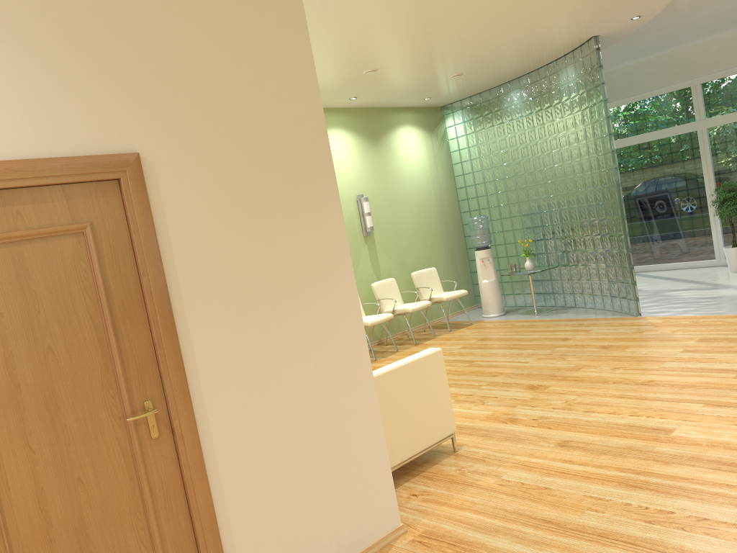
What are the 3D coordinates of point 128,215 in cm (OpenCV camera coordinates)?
(-95, -24, 254)

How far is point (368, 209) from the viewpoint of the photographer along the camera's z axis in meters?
8.92

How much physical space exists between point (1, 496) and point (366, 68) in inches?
227

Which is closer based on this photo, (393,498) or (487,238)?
(393,498)

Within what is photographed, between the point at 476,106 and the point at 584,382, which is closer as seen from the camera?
the point at 584,382

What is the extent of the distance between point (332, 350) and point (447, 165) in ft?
25.0

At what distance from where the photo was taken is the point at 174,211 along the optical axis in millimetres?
2685

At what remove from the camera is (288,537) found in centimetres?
296

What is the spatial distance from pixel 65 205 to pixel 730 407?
168 inches

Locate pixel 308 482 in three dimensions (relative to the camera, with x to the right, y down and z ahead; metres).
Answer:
(-0.29, 0.98, 3.05)

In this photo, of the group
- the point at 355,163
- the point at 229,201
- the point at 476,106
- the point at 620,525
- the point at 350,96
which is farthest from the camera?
the point at 476,106

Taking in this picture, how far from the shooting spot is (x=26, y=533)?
7.33 feet

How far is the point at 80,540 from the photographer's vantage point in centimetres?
235

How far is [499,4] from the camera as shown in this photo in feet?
18.3

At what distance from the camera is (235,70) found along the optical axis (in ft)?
9.64

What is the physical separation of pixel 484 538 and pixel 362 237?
6.10 m

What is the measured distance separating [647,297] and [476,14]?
16.2 feet

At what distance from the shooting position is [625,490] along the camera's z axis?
136 inches

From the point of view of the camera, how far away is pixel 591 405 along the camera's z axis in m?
4.89

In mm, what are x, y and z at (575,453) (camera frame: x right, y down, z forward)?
(1315, 1127, 4056)

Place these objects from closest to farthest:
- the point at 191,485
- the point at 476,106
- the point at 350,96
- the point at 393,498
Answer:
the point at 191,485 < the point at 393,498 < the point at 350,96 < the point at 476,106

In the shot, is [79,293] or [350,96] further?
[350,96]

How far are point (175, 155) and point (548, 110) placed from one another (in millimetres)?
7068
